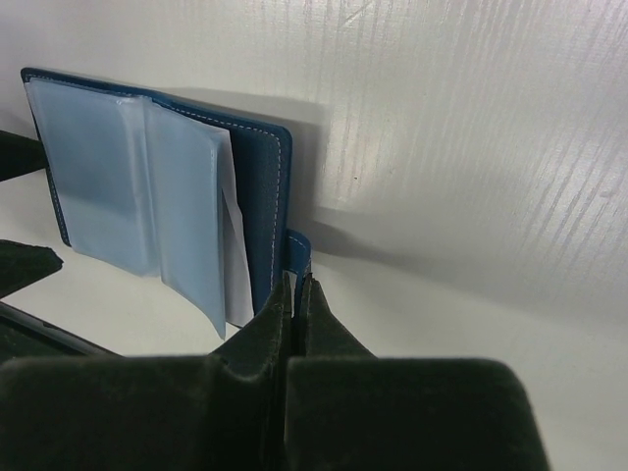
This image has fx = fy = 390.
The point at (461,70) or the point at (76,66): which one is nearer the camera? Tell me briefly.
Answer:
It looks like the point at (461,70) is nearer.
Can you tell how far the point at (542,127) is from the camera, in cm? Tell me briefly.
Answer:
About 12.1 cm.
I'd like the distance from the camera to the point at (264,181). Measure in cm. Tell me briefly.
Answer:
That's 15.6 cm.
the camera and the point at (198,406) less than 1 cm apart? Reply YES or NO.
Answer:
NO
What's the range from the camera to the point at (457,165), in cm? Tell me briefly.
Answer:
It's roughly 13.6 cm from the lens.
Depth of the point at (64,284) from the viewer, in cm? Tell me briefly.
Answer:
Maybe 27.0 cm.
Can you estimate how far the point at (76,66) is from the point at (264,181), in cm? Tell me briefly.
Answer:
Straight line: 11.2 cm.
